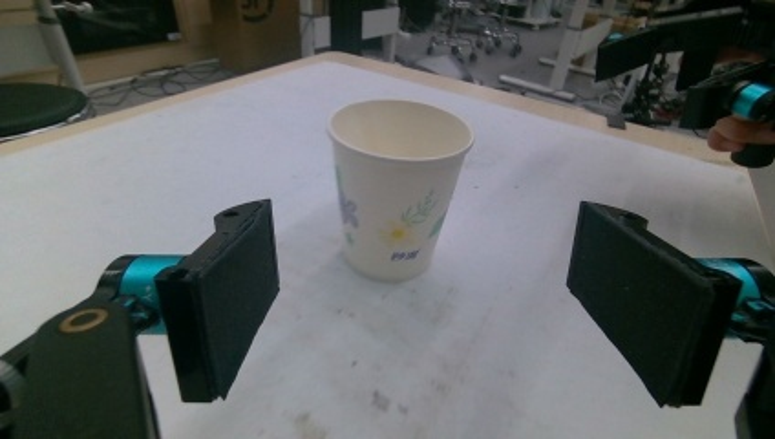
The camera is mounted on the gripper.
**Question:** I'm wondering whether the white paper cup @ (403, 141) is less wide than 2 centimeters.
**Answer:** No.

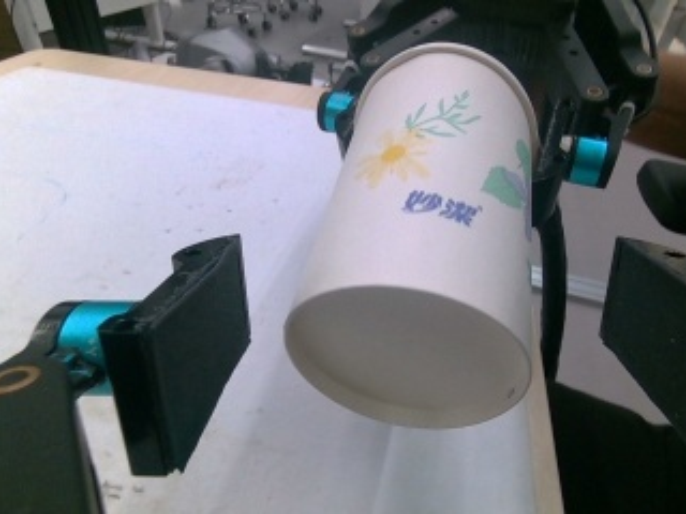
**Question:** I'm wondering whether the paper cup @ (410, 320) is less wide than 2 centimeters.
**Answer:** No.

